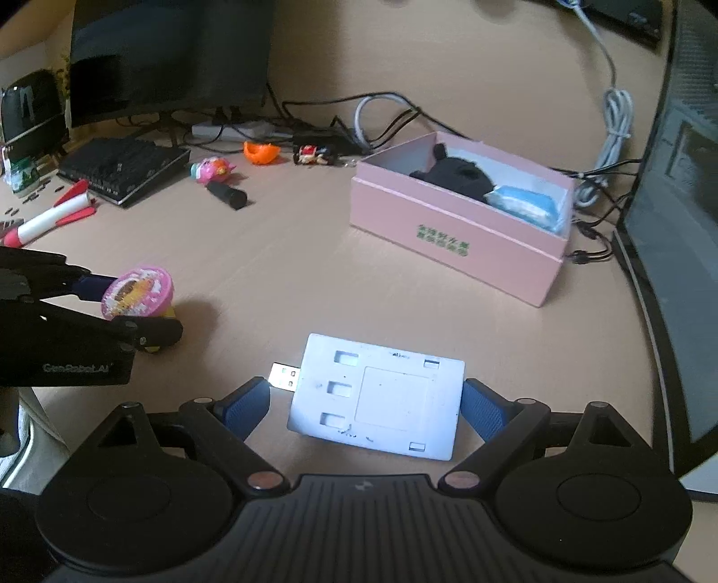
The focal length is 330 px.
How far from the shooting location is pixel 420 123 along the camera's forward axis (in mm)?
470

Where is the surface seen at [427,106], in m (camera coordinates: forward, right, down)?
(0.444, 0.096, -0.302)

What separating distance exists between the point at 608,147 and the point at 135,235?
616 mm

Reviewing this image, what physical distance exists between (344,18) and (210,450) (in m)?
0.59

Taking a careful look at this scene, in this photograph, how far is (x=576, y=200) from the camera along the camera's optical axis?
0.41 meters

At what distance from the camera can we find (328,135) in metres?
0.47

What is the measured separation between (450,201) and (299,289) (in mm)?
140

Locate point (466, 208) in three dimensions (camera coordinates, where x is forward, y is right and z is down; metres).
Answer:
(0.252, 0.081, -0.076)

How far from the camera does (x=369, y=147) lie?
447mm

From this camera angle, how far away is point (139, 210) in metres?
0.35

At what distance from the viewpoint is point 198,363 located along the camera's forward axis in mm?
201

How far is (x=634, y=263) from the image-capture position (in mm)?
285

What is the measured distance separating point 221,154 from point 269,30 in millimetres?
229

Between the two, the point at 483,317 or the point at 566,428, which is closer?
the point at 566,428

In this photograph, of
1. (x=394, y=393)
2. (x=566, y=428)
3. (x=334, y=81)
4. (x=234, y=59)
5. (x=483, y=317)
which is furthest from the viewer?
(x=334, y=81)

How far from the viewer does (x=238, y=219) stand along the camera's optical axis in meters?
0.33

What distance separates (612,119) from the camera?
12.25 inches

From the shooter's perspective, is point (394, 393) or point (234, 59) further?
point (234, 59)

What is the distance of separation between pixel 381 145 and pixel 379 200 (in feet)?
0.86

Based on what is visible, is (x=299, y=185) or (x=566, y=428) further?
(x=299, y=185)

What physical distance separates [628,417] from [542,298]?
12.5 cm

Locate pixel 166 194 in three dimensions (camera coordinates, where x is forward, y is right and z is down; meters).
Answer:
(0.378, -0.268, -0.148)

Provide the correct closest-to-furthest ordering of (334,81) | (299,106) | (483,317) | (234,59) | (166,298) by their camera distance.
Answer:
(166,298) < (483,317) < (234,59) < (334,81) < (299,106)
